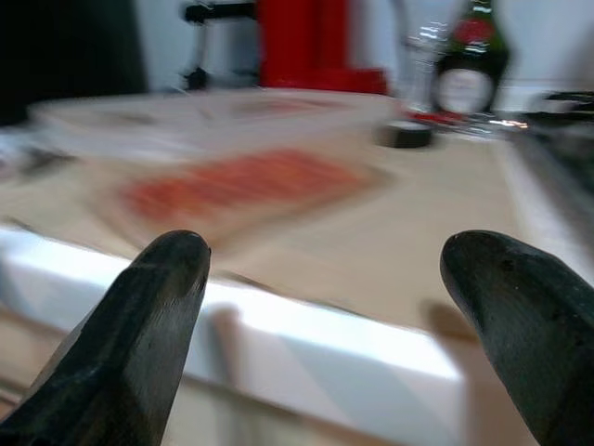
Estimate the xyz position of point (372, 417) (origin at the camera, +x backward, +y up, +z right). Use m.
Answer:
(-0.123, -0.065, 0.025)

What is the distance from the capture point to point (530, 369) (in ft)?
0.232

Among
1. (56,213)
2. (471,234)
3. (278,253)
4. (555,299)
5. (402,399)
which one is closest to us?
(555,299)

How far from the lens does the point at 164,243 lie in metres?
0.086

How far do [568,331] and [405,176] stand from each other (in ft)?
0.745

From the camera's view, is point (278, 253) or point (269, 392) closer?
point (269, 392)

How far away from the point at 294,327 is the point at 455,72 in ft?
1.455

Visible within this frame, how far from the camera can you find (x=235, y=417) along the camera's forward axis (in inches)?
6.46

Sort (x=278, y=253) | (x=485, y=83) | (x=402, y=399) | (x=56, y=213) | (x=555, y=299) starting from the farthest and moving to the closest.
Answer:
(x=485, y=83), (x=56, y=213), (x=278, y=253), (x=402, y=399), (x=555, y=299)

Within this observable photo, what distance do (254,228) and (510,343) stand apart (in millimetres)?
133

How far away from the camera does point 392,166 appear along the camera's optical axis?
0.302 meters

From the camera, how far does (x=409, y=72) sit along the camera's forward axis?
20.03 inches

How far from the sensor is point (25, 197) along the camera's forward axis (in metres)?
0.244

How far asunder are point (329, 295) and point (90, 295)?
0.097m

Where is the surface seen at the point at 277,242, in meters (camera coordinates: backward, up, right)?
(-0.182, -0.011, -0.009)

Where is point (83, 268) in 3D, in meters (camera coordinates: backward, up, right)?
(-0.163, -0.021, -0.093)

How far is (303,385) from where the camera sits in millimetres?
129

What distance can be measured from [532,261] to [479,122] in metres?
0.431

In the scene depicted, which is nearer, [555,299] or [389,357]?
[555,299]

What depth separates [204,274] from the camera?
0.099 meters

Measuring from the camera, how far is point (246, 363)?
137 millimetres

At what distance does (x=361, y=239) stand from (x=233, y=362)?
3.35 inches

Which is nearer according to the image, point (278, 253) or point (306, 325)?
point (306, 325)
